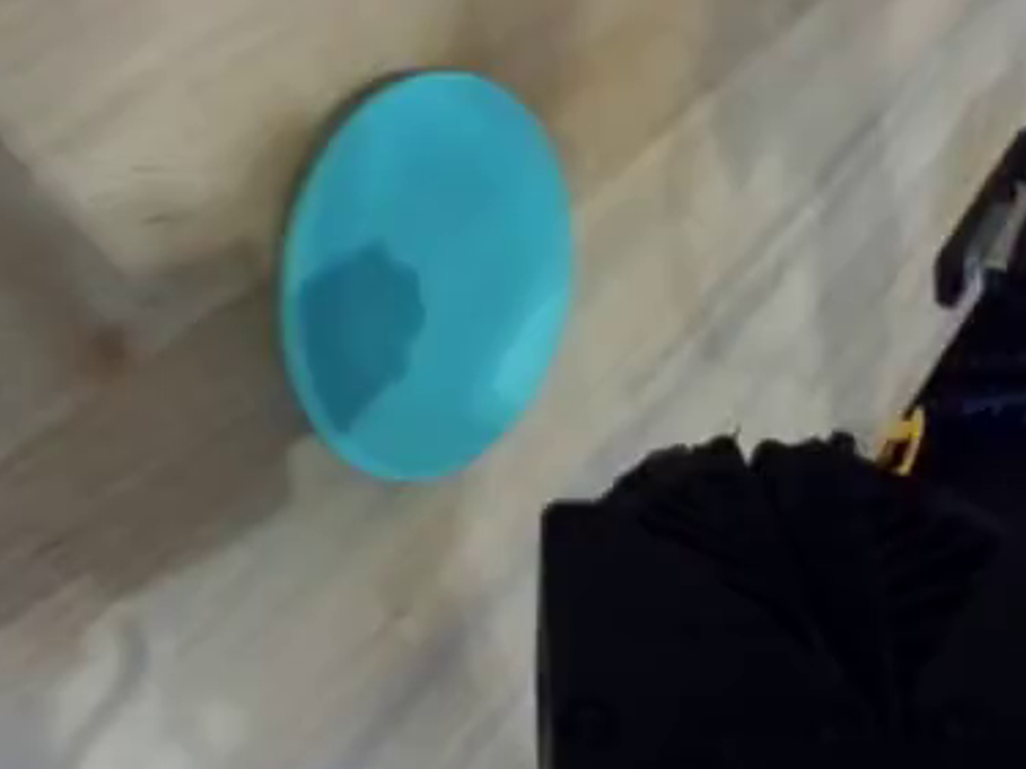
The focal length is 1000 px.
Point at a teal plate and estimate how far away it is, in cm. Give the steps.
Pixel: (430, 236)
Edge pixels: (426, 75), (426, 477)
Apparent size = 477 - 75 = 402 px
Physical size ≈ 11.3 cm
Depth = focal length × physical size / apparent size = 1000 × 11.3 / 402 = 28.1 cm
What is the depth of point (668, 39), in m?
0.359
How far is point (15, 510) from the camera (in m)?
0.206
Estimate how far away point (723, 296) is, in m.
0.435
